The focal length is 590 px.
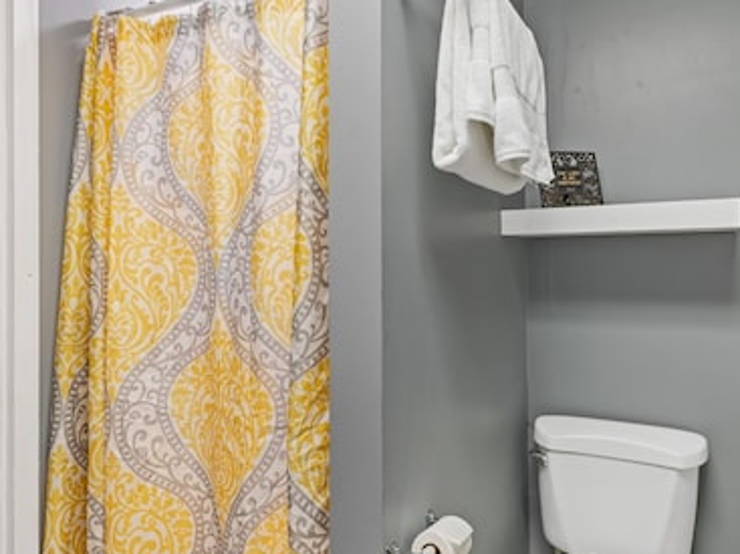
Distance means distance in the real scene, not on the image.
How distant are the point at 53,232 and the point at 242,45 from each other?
0.67 m

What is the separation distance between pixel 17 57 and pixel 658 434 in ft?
6.32

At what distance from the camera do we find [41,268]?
156cm

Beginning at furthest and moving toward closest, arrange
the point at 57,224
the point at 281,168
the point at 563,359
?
the point at 563,359 > the point at 57,224 > the point at 281,168

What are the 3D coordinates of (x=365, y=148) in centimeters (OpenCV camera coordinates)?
(0, -25, 113)

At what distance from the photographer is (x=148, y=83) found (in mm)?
1545

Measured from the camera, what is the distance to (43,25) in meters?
1.54

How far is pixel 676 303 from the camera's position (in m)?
1.73

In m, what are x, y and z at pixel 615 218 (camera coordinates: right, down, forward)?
(0.72, -0.17, 1.65)

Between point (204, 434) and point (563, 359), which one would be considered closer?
point (204, 434)

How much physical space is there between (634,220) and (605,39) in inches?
25.4

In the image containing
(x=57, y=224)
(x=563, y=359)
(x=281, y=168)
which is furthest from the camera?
(x=563, y=359)

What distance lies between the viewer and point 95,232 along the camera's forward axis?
1563mm

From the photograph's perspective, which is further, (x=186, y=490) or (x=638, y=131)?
(x=638, y=131)

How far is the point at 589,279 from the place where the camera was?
73.5 inches

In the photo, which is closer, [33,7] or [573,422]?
[33,7]

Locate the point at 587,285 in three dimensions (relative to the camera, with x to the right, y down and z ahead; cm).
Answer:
(71, 3, 187)

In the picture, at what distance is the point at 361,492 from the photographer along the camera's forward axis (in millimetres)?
1146

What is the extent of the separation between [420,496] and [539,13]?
1.59 meters

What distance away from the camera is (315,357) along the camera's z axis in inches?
49.8

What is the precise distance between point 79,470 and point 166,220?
2.18ft

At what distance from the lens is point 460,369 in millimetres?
1473

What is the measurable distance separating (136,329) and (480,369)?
866 millimetres
